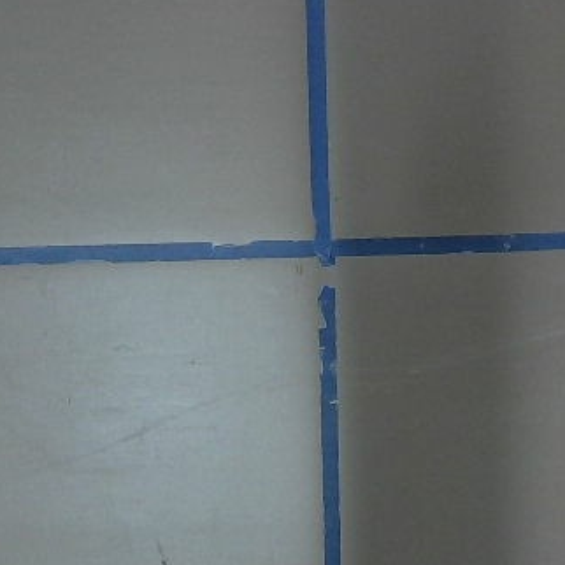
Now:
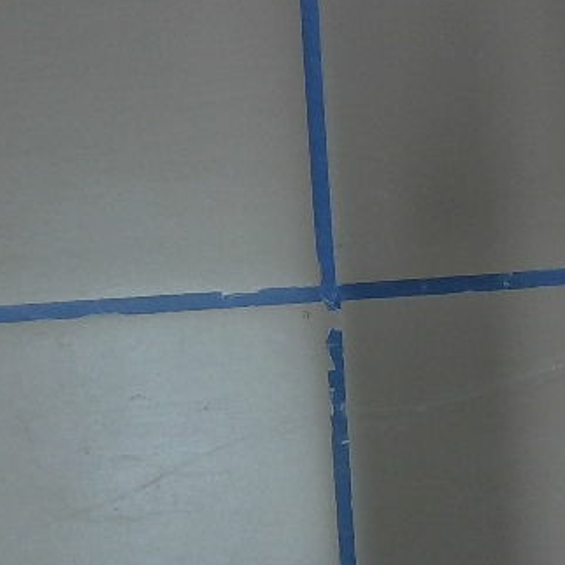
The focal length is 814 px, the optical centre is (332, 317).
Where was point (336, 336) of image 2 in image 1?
[328, 292]
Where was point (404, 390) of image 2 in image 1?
[397, 351]
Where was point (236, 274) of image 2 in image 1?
[227, 225]
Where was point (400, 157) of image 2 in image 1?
[403, 108]
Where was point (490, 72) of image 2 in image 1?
[501, 22]
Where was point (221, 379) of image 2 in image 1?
[209, 333]
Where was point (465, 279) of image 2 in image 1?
[465, 239]
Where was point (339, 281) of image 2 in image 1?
[334, 236]
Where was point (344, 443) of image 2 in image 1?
[333, 402]
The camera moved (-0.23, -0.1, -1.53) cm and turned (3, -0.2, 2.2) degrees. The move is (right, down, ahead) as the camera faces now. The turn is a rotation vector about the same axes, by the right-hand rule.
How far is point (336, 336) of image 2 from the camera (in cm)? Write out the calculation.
Same point in image 1: (328, 292)
Lens distortion: small
Without the rotation = (328, 292) rotated by (-3, 0.2, -2.2) degrees = (331, 335)
Disparity in x = 331 - 336 = -5 px, too small to triangulate
Depth ≈ 47.9 cm
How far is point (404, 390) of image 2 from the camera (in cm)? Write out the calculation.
Same point in image 1: (397, 351)
Lens distortion: small
Without the rotation = (397, 351) rotated by (-3, 0.2, -2.2) degrees = (402, 391)
Disparity in x = 402 - 404 = -2 px, too small to triangulate
Depth ≈ 48.6 cm
